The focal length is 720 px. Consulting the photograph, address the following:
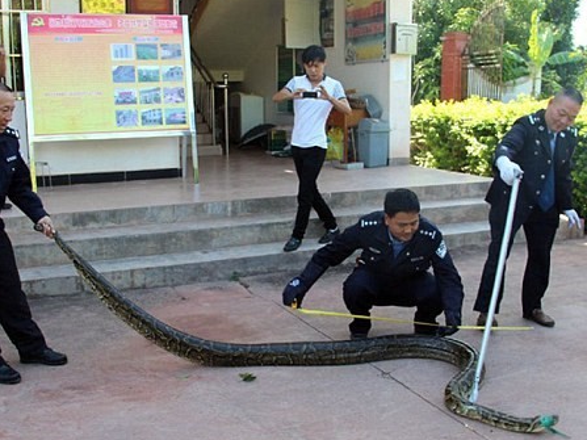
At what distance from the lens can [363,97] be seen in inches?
469

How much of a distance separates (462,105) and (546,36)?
15.2m

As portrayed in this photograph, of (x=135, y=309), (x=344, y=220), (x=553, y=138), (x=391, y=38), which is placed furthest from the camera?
(x=391, y=38)

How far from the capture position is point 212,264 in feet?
23.0

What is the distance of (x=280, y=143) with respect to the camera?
13.9 meters

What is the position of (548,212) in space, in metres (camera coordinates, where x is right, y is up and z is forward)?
(1.98, 0.06, 5.59)

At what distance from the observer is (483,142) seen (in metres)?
10.5

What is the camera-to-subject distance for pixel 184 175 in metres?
10.1

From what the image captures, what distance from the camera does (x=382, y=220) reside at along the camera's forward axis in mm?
4916

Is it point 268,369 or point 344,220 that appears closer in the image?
point 268,369

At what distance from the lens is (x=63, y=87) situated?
8.65 m

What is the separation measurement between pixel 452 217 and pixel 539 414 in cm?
477

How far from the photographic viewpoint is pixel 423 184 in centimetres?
916

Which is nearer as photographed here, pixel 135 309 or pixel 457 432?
pixel 457 432

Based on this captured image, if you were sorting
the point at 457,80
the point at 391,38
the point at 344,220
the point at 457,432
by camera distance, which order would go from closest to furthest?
1. the point at 457,432
2. the point at 344,220
3. the point at 391,38
4. the point at 457,80

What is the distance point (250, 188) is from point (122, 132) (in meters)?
1.75

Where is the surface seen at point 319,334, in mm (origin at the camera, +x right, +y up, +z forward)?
(201, -876, 5485)

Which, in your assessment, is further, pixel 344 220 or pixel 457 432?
pixel 344 220

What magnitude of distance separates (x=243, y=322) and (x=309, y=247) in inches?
75.7

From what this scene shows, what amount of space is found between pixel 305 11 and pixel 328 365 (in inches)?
374

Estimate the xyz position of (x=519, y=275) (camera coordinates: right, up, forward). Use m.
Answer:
(2.29, -0.56, 7.30)

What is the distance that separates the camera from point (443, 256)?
4.94 metres

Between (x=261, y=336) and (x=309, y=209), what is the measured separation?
7.10 ft
